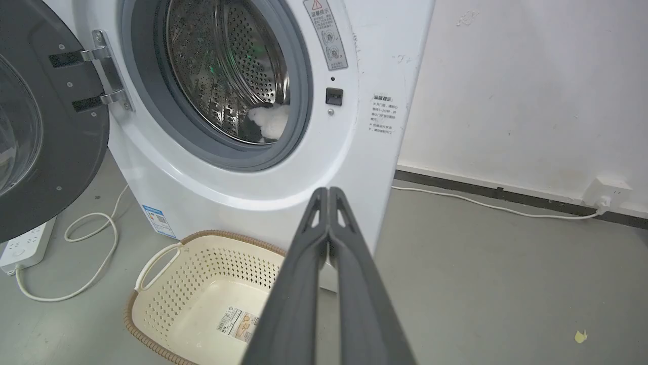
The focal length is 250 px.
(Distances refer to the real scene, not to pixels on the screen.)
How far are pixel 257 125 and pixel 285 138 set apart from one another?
0.890ft

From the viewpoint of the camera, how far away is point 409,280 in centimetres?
64.6

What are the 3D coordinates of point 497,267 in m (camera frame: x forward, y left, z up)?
(0.675, -0.487, -0.246)

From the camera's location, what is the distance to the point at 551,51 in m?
0.62

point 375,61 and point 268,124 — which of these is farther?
point 268,124

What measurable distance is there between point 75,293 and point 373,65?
85.4 centimetres

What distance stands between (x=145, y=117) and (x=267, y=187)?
0.28 metres

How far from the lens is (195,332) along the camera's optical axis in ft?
1.73

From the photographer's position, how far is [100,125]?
1.438 feet

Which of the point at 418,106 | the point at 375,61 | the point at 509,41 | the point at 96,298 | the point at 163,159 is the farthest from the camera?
the point at 418,106

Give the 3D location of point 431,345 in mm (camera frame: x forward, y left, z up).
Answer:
(525, -234, -361)

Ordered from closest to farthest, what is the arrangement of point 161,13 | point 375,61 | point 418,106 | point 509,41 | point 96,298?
point 375,61 < point 161,13 < point 96,298 < point 509,41 < point 418,106

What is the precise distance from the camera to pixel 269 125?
59.2 centimetres

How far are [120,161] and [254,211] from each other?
13.86 inches

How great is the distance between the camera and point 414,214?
834 millimetres

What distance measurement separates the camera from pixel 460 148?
839 mm

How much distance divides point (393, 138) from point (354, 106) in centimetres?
6.7

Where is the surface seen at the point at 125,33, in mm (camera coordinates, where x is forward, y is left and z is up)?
(380, 316, 232)

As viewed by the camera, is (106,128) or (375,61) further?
(106,128)

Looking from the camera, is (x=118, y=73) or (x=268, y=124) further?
(x=268, y=124)

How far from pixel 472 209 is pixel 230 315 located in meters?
0.81

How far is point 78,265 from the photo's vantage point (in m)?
0.65

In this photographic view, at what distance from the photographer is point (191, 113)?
51.8 centimetres
